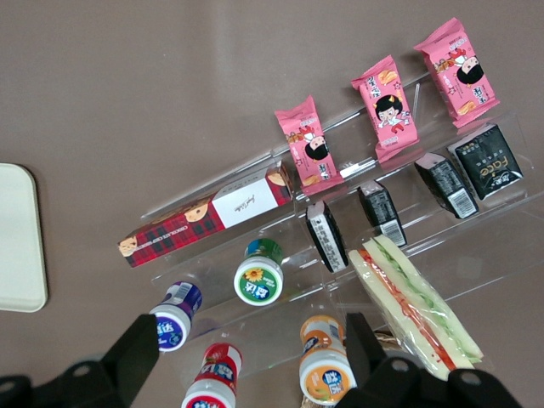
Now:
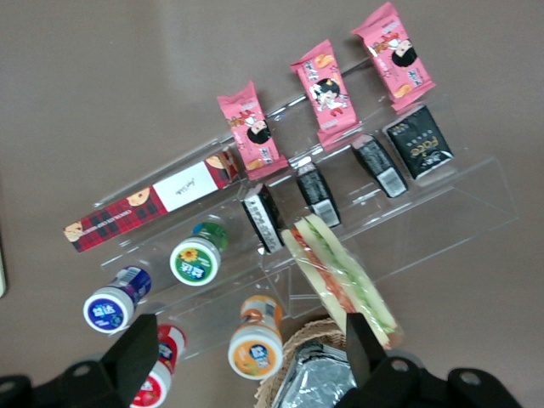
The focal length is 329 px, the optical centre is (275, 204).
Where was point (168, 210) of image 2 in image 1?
[226, 226]
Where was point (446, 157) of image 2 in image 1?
[516, 177]
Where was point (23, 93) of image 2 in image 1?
[73, 104]
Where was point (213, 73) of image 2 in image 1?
[266, 86]
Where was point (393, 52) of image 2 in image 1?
[459, 69]
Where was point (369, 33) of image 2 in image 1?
[435, 49]
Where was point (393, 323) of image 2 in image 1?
[480, 352]
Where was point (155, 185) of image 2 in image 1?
[214, 201]
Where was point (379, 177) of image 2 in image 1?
[450, 198]
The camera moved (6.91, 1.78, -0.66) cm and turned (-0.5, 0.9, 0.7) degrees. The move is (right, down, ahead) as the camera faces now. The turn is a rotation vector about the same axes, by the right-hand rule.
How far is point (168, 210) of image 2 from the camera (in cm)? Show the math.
In image 1: (226, 226)
Lens distortion: small
With the camera's turn undone = (226, 226) rotated by (0.5, -0.9, -0.7) degrees = (221, 224)
Disparity in x = 221 − 168 = 53 px
Pixels from centre = 221 − 275 = -54 px
Depth = (focal length × move right − pixels from centre × move ahead) ÷ disparity = (329 × 6.91 − (-54) × (-0.66)) ÷ 53 = (2273.39 − 35.64) ÷ 53 = 2237.75 ÷ 53 = 42.2 cm
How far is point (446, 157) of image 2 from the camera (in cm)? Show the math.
In image 1: (516, 177)
Lens distortion: small
With the camera's turn undone = (516, 177) rotated by (0.5, -0.9, -0.7) degrees = (508, 172)
Disparity in x = 508 − 446 = 62 px
Pixels from centre = 508 − 275 = 233 px
Depth = (focal length × move right − pixels from centre × move ahead) ÷ disparity = (329 × 6.91 − 233 × (-0.66)) ÷ 62 = (2273.39 − (-153.78)) ÷ 62 = 2427.17 ÷ 62 = 39.1 cm
